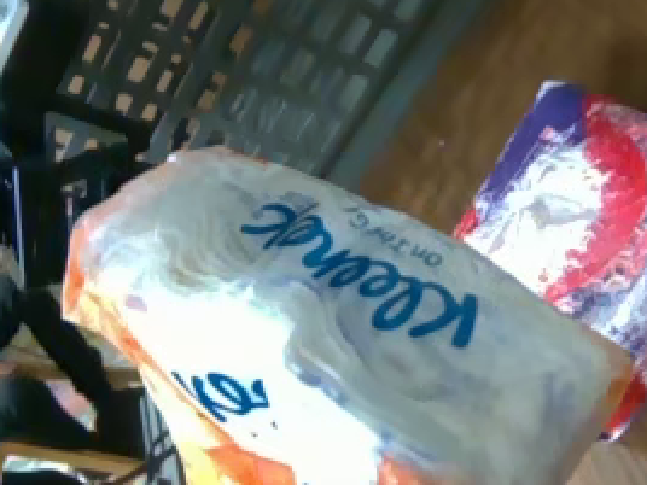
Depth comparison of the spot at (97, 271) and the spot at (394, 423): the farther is the spot at (97, 271).
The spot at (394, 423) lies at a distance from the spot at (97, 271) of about 50 millimeters.
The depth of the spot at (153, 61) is 485 millimeters.
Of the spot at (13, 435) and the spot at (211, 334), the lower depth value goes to the spot at (211, 334).
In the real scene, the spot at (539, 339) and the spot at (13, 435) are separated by 1918 millimeters, point to point.
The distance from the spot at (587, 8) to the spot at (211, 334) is 427 millimeters.
